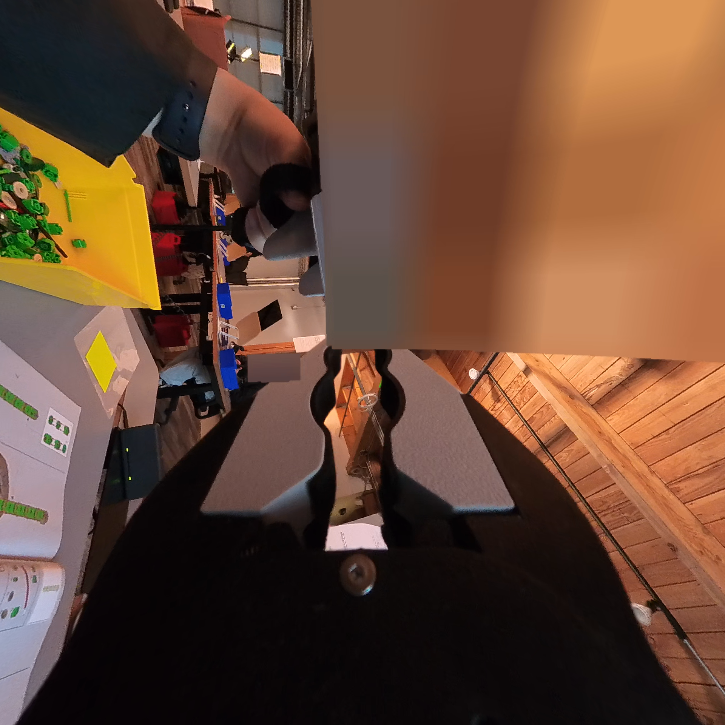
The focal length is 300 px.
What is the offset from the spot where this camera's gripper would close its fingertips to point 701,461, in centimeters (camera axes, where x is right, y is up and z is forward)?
(209.0, -62.2, 172.2)

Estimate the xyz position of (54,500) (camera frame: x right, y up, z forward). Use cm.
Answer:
(-36.6, -16.4, 36.2)

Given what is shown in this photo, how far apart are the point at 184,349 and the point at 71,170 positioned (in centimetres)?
374.2

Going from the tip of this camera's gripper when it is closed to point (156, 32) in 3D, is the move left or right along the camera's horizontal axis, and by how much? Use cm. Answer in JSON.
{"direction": "left", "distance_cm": 11.2}

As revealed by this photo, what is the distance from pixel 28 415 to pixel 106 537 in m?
0.25

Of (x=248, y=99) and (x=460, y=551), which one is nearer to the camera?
(x=460, y=551)

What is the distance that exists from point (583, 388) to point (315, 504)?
3.04m

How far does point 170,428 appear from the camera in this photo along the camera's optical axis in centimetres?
341.5

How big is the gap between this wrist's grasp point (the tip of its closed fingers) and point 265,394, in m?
0.07

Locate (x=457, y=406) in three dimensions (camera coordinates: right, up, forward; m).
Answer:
(0.028, -0.013, 0.091)

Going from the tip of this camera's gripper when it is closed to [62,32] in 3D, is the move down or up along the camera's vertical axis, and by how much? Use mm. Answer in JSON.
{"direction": "up", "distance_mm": 144}

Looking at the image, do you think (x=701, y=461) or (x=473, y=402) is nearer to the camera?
(x=473, y=402)

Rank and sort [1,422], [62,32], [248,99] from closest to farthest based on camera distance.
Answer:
[62,32] < [248,99] < [1,422]

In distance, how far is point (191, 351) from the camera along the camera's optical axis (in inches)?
112.90

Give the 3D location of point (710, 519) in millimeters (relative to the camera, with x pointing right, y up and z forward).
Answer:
(2143, -966, 1873)

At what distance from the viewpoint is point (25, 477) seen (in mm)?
323

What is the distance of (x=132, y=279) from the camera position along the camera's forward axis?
0.51 m

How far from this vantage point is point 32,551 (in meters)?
0.31

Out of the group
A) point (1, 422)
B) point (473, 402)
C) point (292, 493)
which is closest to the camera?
point (292, 493)

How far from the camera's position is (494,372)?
340.7 centimetres

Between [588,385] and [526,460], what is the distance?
9.779 ft

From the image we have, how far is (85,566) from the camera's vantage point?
1.354 ft

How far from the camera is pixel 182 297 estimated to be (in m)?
3.11

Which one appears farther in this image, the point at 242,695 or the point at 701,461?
the point at 701,461

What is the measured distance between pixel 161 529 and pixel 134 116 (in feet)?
0.76

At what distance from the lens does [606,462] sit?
83.85 inches

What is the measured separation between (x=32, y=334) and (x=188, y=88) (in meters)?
0.36
